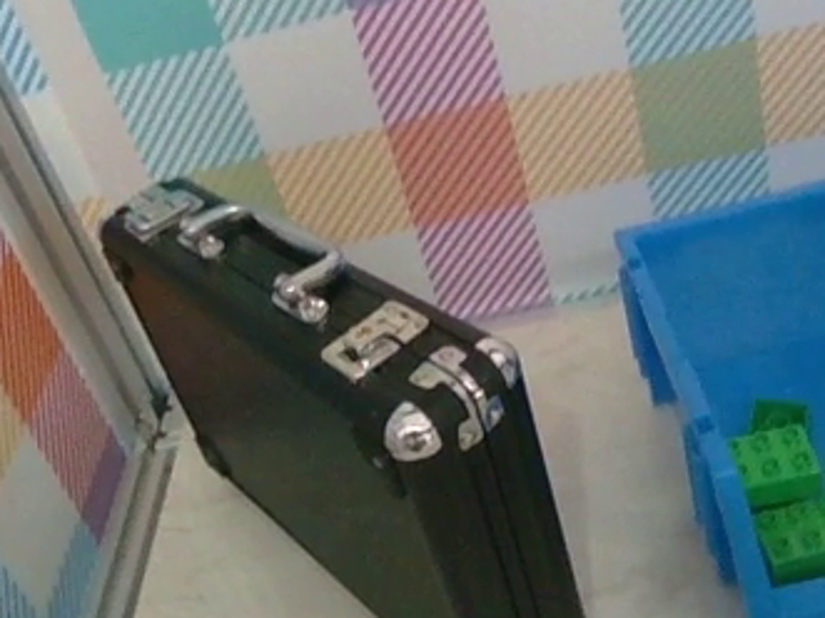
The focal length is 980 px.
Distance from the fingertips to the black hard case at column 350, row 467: 13.2 inches.
